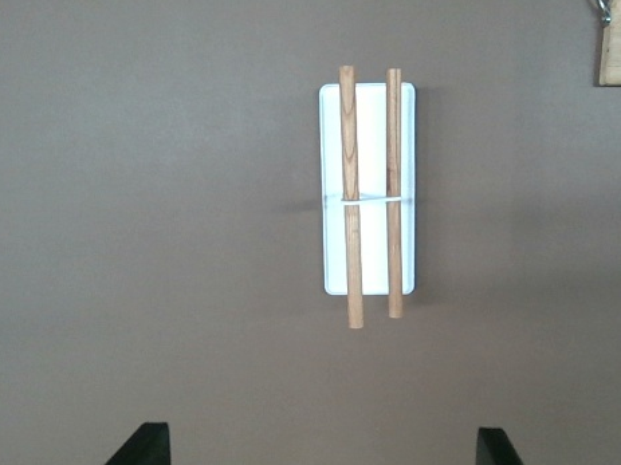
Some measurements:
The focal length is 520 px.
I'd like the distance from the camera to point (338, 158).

Around 23.3 inches.

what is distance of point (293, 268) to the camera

24.7 inches.

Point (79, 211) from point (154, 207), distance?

Straight line: 3.6 inches.

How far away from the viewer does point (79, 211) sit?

About 25.4 inches from the camera.

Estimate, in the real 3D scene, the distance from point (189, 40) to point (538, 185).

Close to 16.8 inches.

